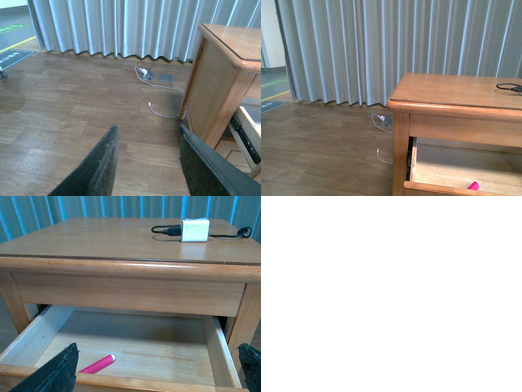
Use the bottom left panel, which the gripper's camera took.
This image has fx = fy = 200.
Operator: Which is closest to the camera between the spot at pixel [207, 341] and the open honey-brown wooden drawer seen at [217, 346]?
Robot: the open honey-brown wooden drawer seen at [217, 346]
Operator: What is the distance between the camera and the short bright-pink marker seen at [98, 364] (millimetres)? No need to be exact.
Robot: 371 millimetres
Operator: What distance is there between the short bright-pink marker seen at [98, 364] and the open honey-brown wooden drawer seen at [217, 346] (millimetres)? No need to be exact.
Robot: 221 millimetres
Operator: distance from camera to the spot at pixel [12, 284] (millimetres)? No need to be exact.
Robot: 347 millimetres
